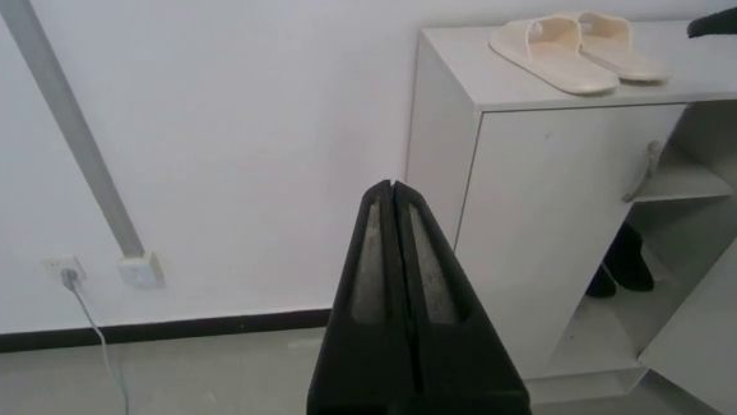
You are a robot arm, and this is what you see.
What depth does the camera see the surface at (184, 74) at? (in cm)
59.0
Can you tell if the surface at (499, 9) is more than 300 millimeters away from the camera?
Yes.
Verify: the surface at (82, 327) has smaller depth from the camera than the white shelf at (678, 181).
No.
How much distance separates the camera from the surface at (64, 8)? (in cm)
51.8
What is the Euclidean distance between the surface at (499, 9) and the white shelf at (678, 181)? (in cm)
38.3
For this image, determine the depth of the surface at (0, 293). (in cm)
78.4
